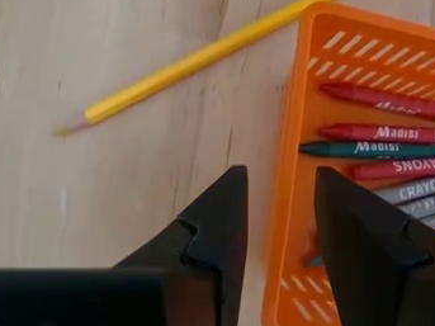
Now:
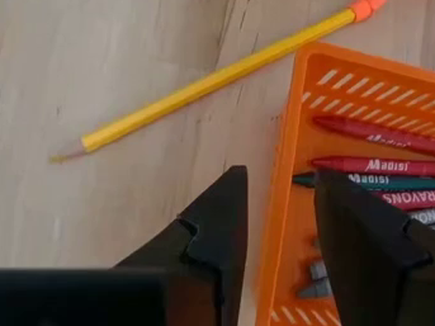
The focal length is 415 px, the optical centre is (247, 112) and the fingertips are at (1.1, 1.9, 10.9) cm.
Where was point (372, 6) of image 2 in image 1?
out of view
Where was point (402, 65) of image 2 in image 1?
[412, 24]
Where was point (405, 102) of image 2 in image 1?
[415, 65]
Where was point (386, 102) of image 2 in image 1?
[395, 65]
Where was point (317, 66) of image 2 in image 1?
[323, 28]
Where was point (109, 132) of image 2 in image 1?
[112, 104]
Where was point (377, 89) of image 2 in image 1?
[386, 52]
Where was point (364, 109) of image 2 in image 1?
[373, 75]
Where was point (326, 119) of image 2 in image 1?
[333, 87]
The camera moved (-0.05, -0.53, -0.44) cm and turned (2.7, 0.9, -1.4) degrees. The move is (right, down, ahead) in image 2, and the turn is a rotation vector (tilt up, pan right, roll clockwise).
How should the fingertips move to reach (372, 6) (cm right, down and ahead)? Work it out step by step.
In image 1: out of view, so can't triangulate
Estimated depth ~ 21.8 cm
Right of the camera = (x - centre x) * depth / focal length = (372 - 247) * 21.8 / 415 = 6.6 cm
Down from the camera = (y - centre y) * depth / focal length = (6 - 112) * 21.8 / 415 = -5.6 cm
From the fingertips = (right, down, depth) - fingertips = (6.6, -5.6, 21.8) - (1.1, 1.9, 10.9) = (5.5, -7.5, 10.9) cm
Between the fingers? no
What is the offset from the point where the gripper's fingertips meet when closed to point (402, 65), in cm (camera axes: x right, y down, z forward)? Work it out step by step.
In image 1: (412, 24)
Lens distortion: small
Without the rotation = (412, 24) rotated by (-2.7, -0.9, 1.4) degrees = (405, 49)
Disparity in y = 49 - 65 = -16 px
Pixels from centre = 49 - 112 = -63 px
Depth = (focal length * move down - pixels from centre * move ahead) / disparity = (415 * (-0.53) - (-63) * (-0.44)) / (-16) = (-219.95 - 27.72) / (-16) = -247.67 / (-16) = 15.5 cm
Right of the camera = (x - centre x) * depth / focal length = (402 - 247) * 15.5 / 415 = 5.8 cm
Down from the camera = (y - centre y) * depth / focal length = (65 - 112) * 15.5 / 415 = -1.8 cm
From the fingertips = (right, down, depth) - fingertips = (5.8, -1.8, 15.5) - (1.1, 1.9, 10.9) = (4.7, -3.7, 4.6) cm
Between the fingers? no
